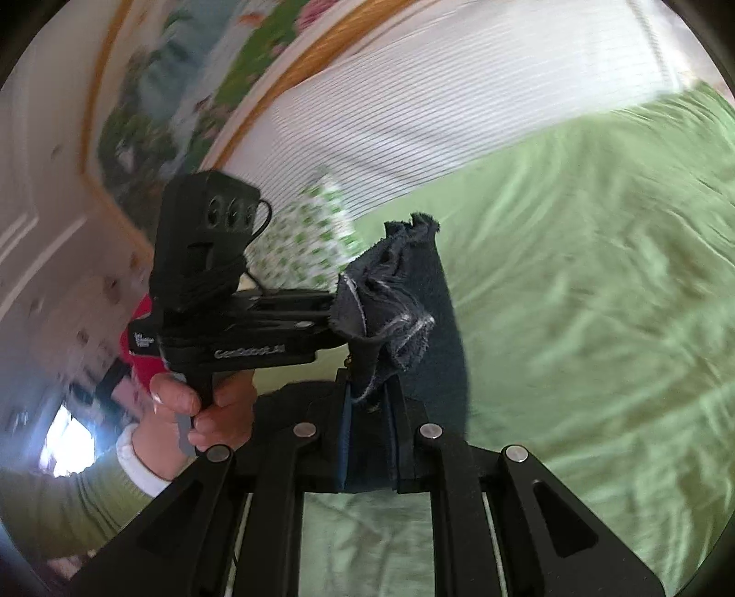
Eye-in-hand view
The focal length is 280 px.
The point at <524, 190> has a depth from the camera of 34.5 cm.
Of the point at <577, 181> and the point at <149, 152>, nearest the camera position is the point at <577, 181>.
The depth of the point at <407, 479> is 6.3 cm.
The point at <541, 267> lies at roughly 25.4 cm from the camera.
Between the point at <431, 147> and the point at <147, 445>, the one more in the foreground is the point at <147, 445>.
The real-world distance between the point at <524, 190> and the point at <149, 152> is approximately 132.8 cm.
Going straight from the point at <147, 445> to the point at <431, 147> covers 58.2 cm.
